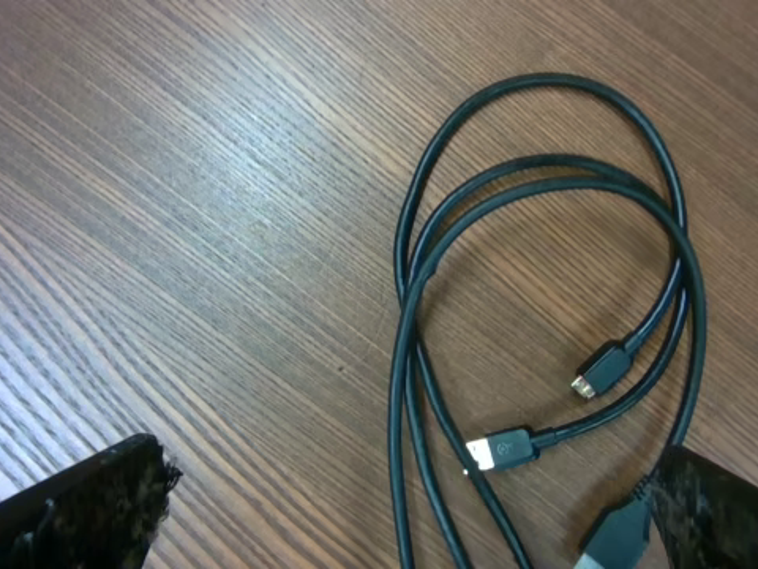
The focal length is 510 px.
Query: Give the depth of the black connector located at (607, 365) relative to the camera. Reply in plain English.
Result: Along the camera's viewing axis, the black connector located at (607, 365) is 21.5 centimeters out.
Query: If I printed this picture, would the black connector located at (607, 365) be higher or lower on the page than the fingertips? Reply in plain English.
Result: In the picture, the black connector located at (607, 365) appears higher than the fingertips.
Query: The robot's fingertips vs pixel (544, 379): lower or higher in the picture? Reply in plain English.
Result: The robot's fingertips are lower in the picture.
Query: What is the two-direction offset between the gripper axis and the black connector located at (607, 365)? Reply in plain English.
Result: The in-plane displacement from the gripper axis to the black connector located at (607, 365) amounts to 8.1 centimeters right and 5.3 centimeters down.
